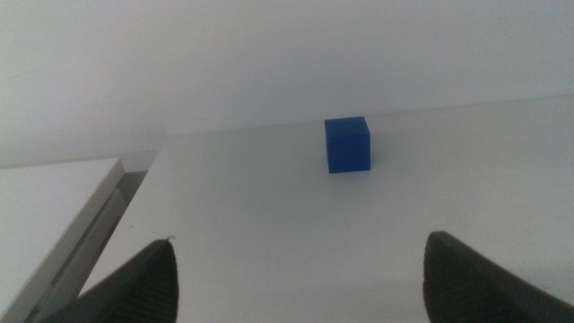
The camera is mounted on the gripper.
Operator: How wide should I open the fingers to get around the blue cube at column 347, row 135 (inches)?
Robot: 2 inches
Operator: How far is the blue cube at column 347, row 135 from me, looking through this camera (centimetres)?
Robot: 48 centimetres
